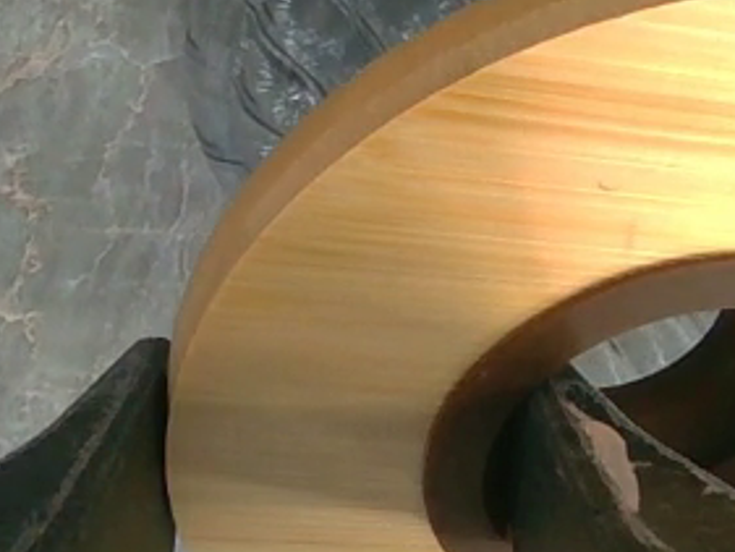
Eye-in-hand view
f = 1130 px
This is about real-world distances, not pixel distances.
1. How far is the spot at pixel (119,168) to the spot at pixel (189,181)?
16 mm
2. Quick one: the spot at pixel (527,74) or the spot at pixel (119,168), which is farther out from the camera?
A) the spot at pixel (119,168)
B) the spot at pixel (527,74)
A) the spot at pixel (119,168)
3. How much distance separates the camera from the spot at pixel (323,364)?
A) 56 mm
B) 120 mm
B) 120 mm
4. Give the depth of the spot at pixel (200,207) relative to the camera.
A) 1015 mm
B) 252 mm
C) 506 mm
B) 252 mm
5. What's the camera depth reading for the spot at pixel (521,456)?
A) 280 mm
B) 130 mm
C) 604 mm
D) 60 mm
B) 130 mm
